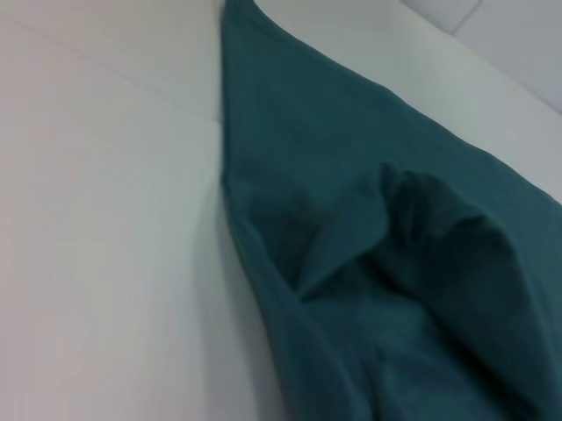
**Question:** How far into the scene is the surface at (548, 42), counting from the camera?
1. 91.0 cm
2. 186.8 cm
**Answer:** 1.

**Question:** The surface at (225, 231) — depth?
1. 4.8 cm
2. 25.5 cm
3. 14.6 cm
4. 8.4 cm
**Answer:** 2.

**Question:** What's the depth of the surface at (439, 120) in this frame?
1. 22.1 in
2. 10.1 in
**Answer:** 1.

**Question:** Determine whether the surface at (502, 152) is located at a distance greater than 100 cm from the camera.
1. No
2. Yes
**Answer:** 1.

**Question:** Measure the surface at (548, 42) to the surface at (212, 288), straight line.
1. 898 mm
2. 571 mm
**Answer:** 1.

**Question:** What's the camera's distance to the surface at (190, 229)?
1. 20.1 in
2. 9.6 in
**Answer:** 2.

